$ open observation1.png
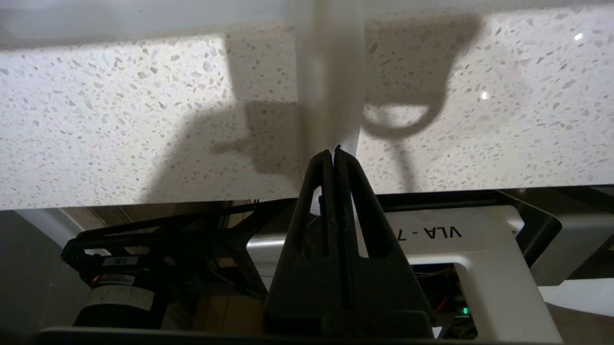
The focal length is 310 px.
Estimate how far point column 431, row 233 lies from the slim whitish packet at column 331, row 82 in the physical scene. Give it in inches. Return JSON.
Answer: {"estimate_in": 8.2}
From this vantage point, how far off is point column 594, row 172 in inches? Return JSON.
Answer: {"estimate_in": 8.5}
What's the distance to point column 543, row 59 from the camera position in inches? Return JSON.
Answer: {"estimate_in": 6.2}
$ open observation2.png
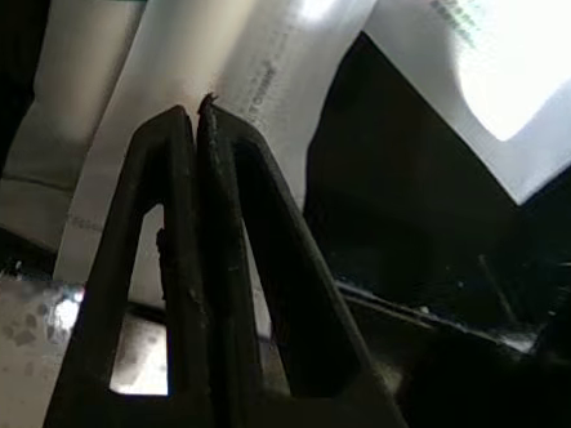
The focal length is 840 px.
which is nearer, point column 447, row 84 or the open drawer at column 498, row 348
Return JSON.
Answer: {"estimate": "point column 447, row 84"}
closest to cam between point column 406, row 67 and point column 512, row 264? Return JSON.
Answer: {"estimate": "point column 406, row 67"}
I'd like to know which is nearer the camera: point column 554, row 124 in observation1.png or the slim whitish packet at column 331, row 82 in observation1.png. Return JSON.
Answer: {"estimate": "slim whitish packet at column 331, row 82 in observation1.png"}
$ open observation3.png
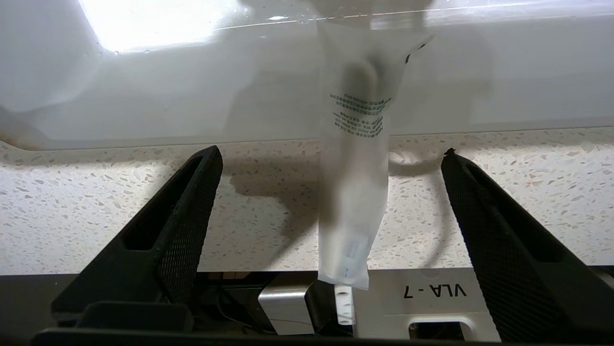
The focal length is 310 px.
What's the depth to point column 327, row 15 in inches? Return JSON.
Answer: {"estimate_in": 8.9}
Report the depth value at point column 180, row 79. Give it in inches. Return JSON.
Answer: {"estimate_in": 8.3}
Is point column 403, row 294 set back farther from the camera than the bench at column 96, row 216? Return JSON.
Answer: {"estimate": true}
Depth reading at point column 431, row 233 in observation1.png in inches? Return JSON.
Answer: {"estimate_in": 11.8}
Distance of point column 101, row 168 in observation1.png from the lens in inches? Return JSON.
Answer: {"estimate_in": 8.7}
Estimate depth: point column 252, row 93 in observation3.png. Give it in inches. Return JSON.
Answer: {"estimate_in": 7.7}
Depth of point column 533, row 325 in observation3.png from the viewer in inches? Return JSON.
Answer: {"estimate_in": 2.8}
